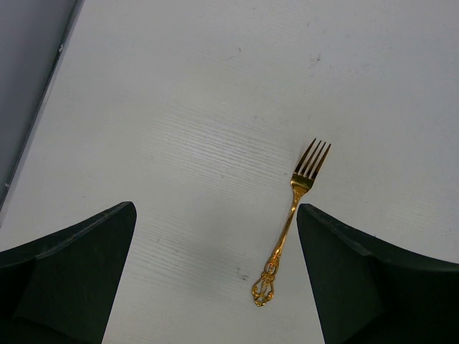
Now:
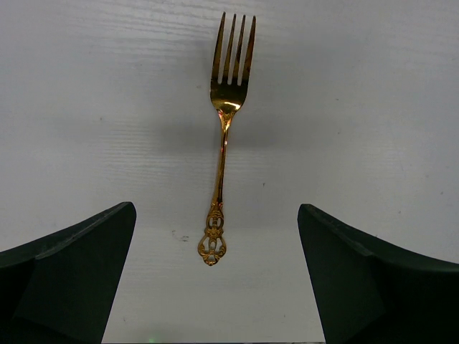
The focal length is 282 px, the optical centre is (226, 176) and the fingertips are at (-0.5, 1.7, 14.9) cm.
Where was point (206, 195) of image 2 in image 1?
[270, 246]
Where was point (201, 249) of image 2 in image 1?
[254, 290]
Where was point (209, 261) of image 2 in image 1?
[258, 302]
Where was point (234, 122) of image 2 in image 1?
[301, 199]
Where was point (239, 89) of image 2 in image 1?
[309, 180]
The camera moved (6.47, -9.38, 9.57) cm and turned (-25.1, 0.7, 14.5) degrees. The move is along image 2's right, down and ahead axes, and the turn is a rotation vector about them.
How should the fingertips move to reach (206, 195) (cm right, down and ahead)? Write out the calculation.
Same point in image 1: (270, 246)
Lens distortion: small
Corrected for the turn = (270, 246) rotated by (25.1, -0.7, -14.5) degrees = (267, 109)
Shift in y = 109 − 195 = -86 px
Pixels from centre = 109 − 176 = -67 px
Depth = (focal length × move down − pixels from centre × move ahead) / shift = (282 × (-9.38) − (-67) × 9.57) / (-86) = (-2645.16 − (-641.19)) / (-86) = -2003.97 / (-86) = 23.3 cm
Right of the camera = (x − centre x) × depth / focal length = (206 − 226) × 23.3 / 282 = -1.7 cm
Down from the camera = (y − centre y) × depth / focal length = (195 − 176) × 23.3 / 282 = 1.6 cm
From the fingertips = (right, down, depth) − fingertips = (-1.7, 1.6, 23.3) − (-0.5, 1.7, 14.9) = (-1.2, -0.1, 8.4) cm
Between the fingers? no
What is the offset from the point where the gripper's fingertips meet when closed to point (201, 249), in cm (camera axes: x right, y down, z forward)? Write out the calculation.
Same point in image 1: (254, 290)
Lens distortion: small
Corrected for the turn = (254, 290) rotated by (25.1, -0.7, -14.5) degrees = (259, 153)
Shift in y = 153 − 249 = -96 px
Pixels from centre = 153 − 176 = -23 px
Depth = (focal length × move down − pixels from centre × move ahead) / shift = (282 × (-9.38) − (-23) × 9.57) / (-96) = (-2645.16 − (-220.11)) / (-96) = -2425.05 / (-96) = 25.3 cm
Right of the camera = (x − centre x) × depth / focal length = (201 − 226) × 25.3 / 282 = -2.2 cm
Down from the camera = (y − centre y) × depth / focal length = (249 − 176) × 25.3 / 282 = 6.5 cm
From the fingertips = (right, down, depth) − fingertips = (-2.2, 6.5, 25.3) − (-0.5, 1.7, 14.9) = (-1.7, 4.8, 10.4) cm
Between the fingers? no
